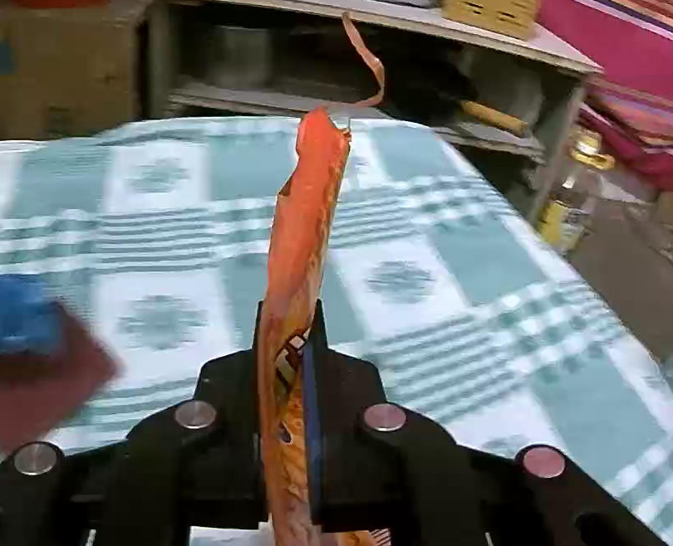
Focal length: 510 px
**Depth check: which is nearer the camera, the orange snack wrapper at (307,261) or the spot at (101,158)?**
orange snack wrapper at (307,261)

**What depth would a depth sensor at the camera report for the spot at (81,324) (millimeters)? Digits only.**
249

**Find the depth of the checked table at (156,195). Give it in millimeters. Digits only.**
368

**i need the depth for the spot at (265,16)
Give it in millimeters. Digits only.**
817

**Distance of the spot at (596,277) from the lens (millimeters)? Digits only.**
1252

**From where this photo was taken, how far away is the spot at (132,347) (millimeters)? Digits only.**
264

**What distance is the spot at (551,12) from the camera at (millimeters)? Digits only.**
1009

**Estimate depth: the spot at (155,380). Give it in millimeters. Digits only.**
253

